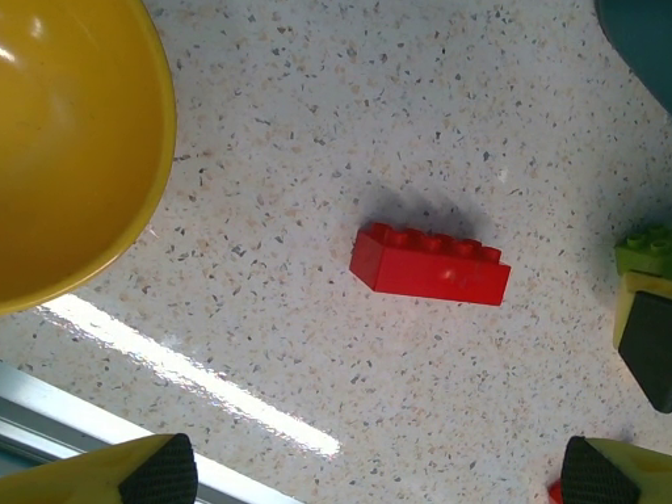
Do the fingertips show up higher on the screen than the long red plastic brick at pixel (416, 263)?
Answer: no
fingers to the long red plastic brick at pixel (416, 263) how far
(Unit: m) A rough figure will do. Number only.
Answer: 0.12
